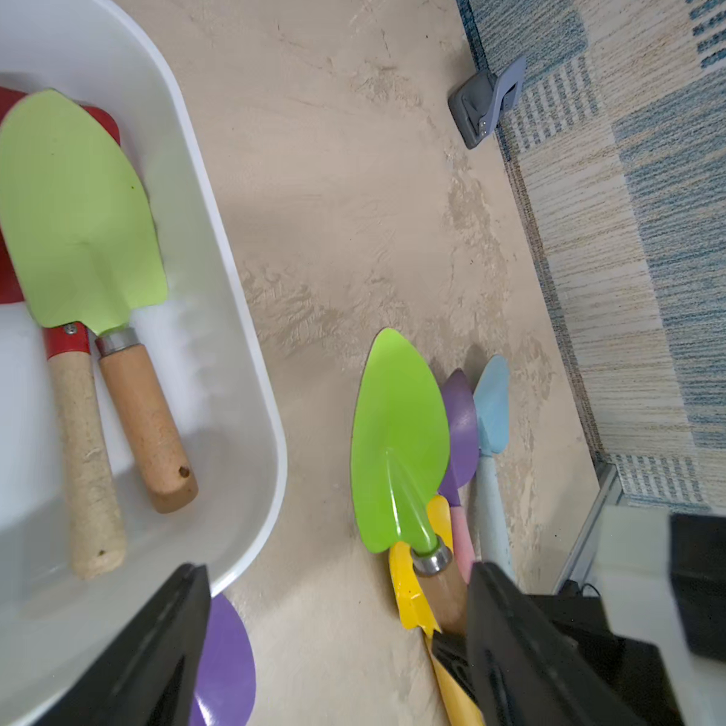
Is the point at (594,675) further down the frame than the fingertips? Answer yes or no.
Yes.
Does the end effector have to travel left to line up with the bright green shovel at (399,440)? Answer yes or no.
no
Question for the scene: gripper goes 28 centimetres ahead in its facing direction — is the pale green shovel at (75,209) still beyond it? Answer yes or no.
no
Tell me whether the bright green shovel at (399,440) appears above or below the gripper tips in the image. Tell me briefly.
In the image, the bright green shovel at (399,440) is above the gripper tips.
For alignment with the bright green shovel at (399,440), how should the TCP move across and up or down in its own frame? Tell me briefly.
Shift 2.9 centimetres right and 3.9 centimetres down.
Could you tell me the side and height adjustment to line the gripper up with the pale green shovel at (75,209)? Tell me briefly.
Slide 12.1 centimetres left and 5.9 centimetres up.
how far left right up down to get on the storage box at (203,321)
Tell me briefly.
Go 7.3 centimetres left and 0.3 centimetres up.
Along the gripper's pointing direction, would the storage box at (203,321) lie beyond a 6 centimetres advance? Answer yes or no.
yes
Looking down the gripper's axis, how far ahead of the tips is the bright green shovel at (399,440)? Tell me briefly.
I'd say 9.9 centimetres.
